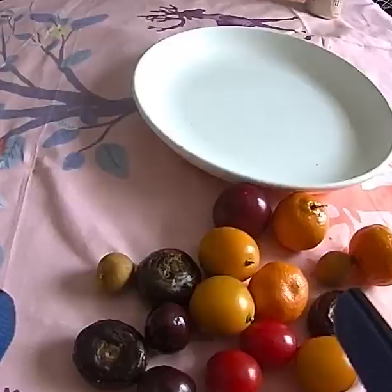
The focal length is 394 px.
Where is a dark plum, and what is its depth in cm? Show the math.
Pixel: (242, 209)
Edges: (215, 200), (270, 217)
Size in the image = √((270 - 215)² + (217 - 200)²) = 58 px
Actual size ≈ 3.8 cm
Depth = focal length · actual size / size in the image = 394 · 3.8 / 58 = 25.8 cm
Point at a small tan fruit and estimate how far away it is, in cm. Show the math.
Pixel: (116, 273)
Edges: (100, 285), (128, 257)
Size in the image = √((128 - 100)² + (285 - 257)²) = 40 px
Actual size ≈ 2.4 cm
Depth = focal length · actual size / size in the image = 394 · 2.4 / 40 = 23.6 cm
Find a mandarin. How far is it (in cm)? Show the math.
Pixel: (301, 221)
Edges: (300, 192), (300, 251)
Size in the image = 251 - 192 = 59 px
Actual size ≈ 4.0 cm
Depth = focal length · actual size / size in the image = 394 · 4.0 / 59 = 26.7 cm
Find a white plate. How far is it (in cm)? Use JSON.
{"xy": [365, 156], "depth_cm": 32.1}
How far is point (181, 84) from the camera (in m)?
0.39
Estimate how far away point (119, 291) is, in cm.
23.6
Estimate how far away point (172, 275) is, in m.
0.23
